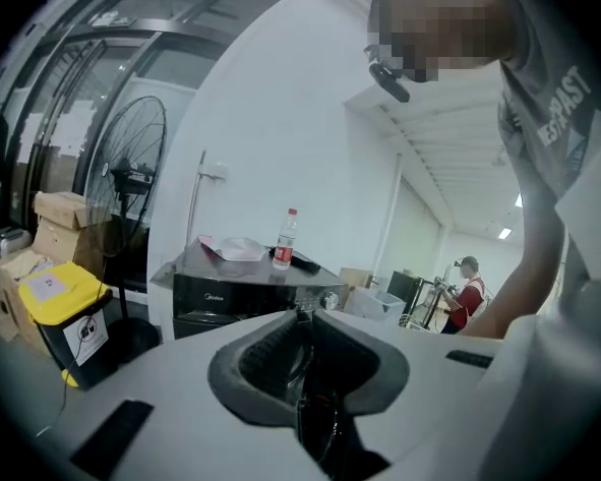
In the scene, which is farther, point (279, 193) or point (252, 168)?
point (279, 193)

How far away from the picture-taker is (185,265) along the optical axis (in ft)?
1.160

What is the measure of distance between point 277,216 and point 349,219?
0.780m

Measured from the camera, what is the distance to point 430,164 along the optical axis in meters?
1.881

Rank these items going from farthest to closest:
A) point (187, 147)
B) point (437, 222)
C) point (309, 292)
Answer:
point (437, 222) → point (187, 147) → point (309, 292)

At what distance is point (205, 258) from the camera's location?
44.7 cm

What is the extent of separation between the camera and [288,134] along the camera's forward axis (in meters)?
1.048

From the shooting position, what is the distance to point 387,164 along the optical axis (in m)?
1.687

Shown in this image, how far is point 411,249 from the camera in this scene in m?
2.767

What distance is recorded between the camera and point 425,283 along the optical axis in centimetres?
207.0

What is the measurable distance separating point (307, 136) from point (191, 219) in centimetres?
108.1

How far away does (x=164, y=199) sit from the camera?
0.765m

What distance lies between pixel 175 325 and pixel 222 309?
0.475 ft

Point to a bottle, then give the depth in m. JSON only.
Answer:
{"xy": [283, 241], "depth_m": 0.546}

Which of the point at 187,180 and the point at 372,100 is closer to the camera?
the point at 187,180

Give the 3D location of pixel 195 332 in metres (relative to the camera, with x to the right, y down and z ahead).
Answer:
(-0.293, 0.257, 0.346)

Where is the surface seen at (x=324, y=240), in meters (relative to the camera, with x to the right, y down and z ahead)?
(0.231, 0.000, 1.436)

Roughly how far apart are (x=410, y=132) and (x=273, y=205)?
203.8 centimetres
